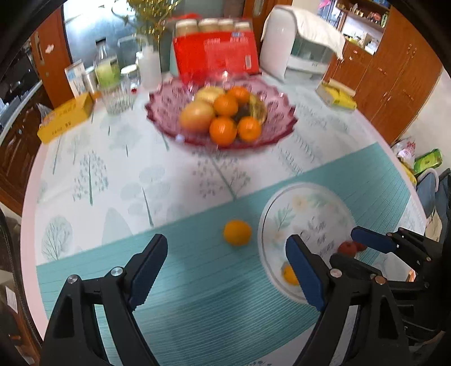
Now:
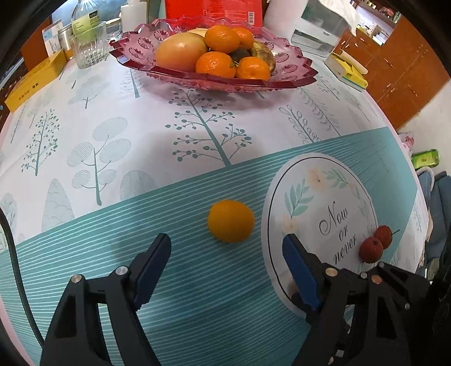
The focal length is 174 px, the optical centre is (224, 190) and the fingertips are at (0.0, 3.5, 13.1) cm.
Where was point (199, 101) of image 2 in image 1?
[214, 152]
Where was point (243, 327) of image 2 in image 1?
[246, 303]
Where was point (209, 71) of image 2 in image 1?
[219, 137]
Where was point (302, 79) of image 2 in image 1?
[284, 131]
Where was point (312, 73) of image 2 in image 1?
[293, 122]
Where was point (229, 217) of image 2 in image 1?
[236, 230]
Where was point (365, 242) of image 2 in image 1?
[341, 245]
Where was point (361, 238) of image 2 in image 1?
[339, 243]
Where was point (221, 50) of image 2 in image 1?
[226, 114]
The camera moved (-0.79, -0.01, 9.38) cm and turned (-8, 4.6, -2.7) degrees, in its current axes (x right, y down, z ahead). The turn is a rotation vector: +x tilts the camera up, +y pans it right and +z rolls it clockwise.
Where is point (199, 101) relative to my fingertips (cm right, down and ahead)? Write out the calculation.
Same point in image 1: (214, 152)
Lens distortion: too large to triangulate
Estimated depth ≈ 19.2 cm
Right of the camera ≈ -3.0 cm
Down from the camera ≈ -11.0 cm
From the fingertips = (right, down, depth) − fingertips = (-3.0, -11.0, 19.2) − (0.0, 3.5, 13.1) = (-3.0, -14.5, 6.1) cm
If I closed now, would that point be between the fingertips? no
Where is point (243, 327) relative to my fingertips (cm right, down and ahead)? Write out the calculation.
Same point in image 1: (246, 303)
Lens distortion: too large to triangulate
Estimated depth ≈ 11.5 cm
Right of the camera ≈ 1.7 cm
Down from the camera ≈ 11.8 cm
From the fingertips = (right, down, depth) − fingertips = (1.7, 11.8, 11.5) − (0.0, 3.5, 13.1) = (1.7, 8.3, -1.6) cm
If I closed now, would that point be between the fingertips? no
